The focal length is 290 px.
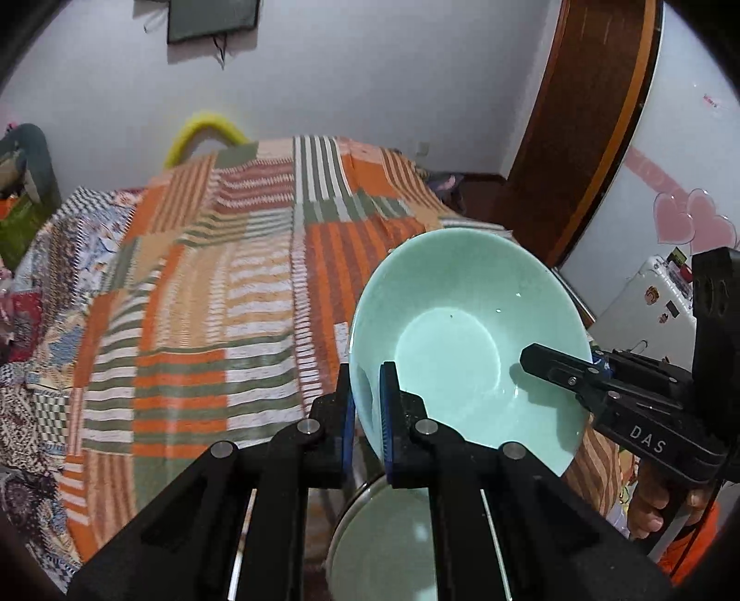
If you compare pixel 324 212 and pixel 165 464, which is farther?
pixel 324 212

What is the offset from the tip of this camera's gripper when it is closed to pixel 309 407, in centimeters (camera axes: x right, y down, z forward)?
(-5.1, 5.5, 9.0)

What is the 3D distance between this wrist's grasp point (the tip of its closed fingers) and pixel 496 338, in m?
0.089

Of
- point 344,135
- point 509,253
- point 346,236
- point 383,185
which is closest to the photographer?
point 509,253

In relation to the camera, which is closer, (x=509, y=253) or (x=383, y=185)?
(x=509, y=253)

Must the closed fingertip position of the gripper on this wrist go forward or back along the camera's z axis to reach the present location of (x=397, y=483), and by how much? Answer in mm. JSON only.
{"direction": "back", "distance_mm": 65}

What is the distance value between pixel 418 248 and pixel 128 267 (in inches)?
20.79

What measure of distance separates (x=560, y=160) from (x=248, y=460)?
7.322 feet

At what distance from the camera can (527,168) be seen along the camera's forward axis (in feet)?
5.911

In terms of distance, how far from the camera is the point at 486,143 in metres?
1.789

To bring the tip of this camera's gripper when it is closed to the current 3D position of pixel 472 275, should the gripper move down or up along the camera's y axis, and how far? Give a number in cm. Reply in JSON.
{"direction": "up", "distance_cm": 4.8}

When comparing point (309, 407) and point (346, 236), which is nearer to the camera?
point (309, 407)

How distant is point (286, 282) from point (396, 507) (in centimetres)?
25.4

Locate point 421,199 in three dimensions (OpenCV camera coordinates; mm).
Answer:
(112, -219, 594)

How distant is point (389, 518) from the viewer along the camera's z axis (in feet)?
0.557

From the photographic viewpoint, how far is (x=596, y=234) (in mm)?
979

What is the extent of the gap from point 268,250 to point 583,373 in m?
0.352

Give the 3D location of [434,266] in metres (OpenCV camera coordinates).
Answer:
(0.034, -0.018, 0.150)

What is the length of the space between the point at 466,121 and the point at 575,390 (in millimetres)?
2001

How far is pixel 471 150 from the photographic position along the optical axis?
5.898 ft

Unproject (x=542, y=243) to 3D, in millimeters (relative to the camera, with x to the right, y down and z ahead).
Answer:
(1194, -383, 1697)

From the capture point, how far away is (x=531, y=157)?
1.730 meters

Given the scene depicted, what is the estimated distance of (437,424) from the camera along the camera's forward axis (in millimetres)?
77

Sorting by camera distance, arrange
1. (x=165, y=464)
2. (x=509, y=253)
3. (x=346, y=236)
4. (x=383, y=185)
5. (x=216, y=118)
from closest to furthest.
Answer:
(x=509, y=253) < (x=165, y=464) < (x=346, y=236) < (x=383, y=185) < (x=216, y=118)

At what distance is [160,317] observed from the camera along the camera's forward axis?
0.267 meters

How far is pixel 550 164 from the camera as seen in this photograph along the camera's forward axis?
1.591 m

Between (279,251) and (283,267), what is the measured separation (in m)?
0.029
